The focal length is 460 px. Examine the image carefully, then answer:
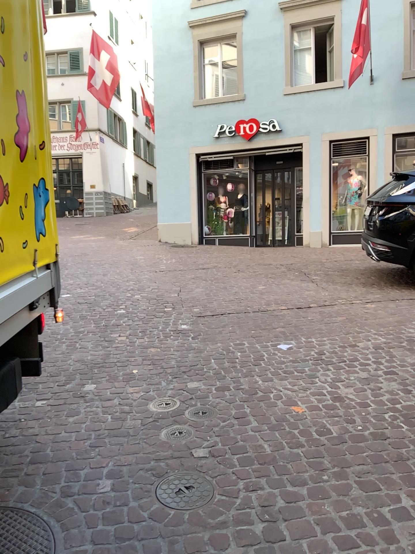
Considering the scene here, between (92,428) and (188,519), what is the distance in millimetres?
984

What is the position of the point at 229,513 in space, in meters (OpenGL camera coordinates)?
(0.09, -1.03, -2.01)

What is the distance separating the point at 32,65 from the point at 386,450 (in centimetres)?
271

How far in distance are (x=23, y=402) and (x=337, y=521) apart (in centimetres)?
213

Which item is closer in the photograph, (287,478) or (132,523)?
(132,523)

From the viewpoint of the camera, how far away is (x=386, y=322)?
185 inches

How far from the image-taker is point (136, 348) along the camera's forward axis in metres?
4.20

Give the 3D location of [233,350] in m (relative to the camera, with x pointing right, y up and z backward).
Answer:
(0.22, -0.67, -4.11)

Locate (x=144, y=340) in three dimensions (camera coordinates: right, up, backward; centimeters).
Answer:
(-61, -62, -445)

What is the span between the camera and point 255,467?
233cm

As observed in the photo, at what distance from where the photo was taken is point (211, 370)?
12.0 ft

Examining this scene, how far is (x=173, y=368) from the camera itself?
3727 millimetres

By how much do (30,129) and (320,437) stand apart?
2236 mm

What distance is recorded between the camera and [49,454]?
2.47 metres

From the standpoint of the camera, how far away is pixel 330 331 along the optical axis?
178 inches

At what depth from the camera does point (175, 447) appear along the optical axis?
253 centimetres

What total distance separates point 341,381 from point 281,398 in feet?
1.78

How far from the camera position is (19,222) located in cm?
213

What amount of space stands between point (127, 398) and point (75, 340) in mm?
1468

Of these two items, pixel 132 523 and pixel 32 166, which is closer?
pixel 132 523
